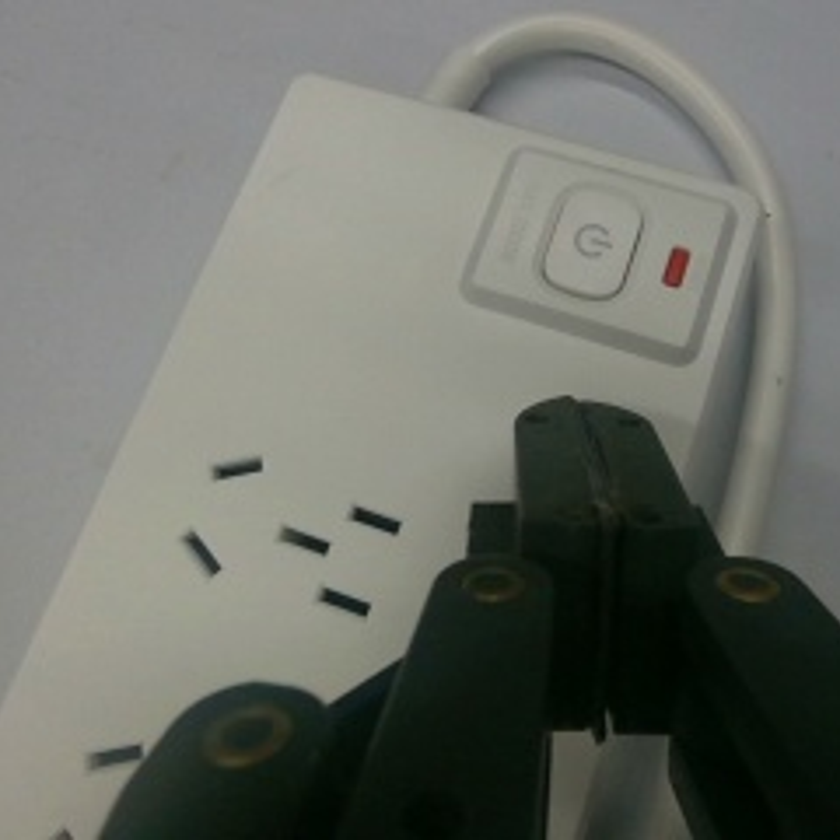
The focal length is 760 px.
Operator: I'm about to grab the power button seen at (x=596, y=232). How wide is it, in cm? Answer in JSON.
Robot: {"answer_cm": 1.3}
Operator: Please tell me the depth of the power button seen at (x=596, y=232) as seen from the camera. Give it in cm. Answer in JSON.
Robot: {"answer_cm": 12.0}
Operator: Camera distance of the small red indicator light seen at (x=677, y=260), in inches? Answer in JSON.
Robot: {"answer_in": 4.7}
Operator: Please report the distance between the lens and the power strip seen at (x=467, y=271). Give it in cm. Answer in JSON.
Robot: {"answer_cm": 12.2}
